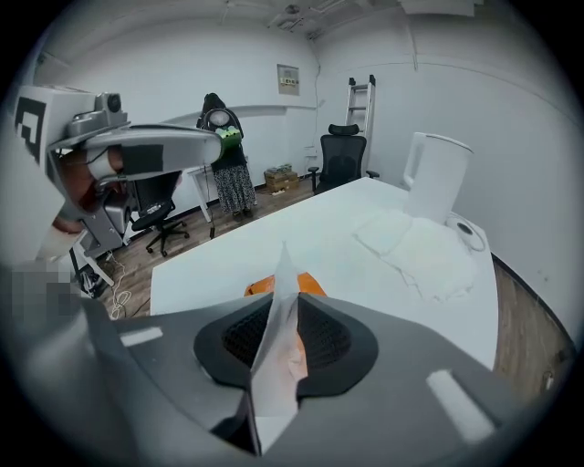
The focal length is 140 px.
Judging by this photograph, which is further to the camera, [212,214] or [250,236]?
[212,214]

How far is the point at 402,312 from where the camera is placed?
0.498 feet

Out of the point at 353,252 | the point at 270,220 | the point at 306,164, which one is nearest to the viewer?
the point at 353,252

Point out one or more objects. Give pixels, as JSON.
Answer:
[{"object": "white tissue", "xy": [281, 295]}]

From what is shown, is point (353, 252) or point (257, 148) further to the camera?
point (257, 148)

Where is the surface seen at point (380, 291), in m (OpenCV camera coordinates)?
(0.141, 0.101, 0.185)

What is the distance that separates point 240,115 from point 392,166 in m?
2.320

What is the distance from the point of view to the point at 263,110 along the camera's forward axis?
5.671 feet

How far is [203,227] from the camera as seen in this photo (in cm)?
166.0

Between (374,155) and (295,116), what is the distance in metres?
1.471

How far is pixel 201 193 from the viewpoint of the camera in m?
1.766

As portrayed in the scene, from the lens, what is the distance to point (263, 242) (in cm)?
29.6

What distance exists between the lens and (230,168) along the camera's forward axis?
1.209 m

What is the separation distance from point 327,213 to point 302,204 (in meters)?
0.084

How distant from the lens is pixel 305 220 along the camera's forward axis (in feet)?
1.135

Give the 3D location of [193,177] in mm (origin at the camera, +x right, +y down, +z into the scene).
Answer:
(-1266, -656, 1505)

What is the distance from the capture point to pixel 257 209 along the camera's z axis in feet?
6.309

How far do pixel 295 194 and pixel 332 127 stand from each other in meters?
1.144
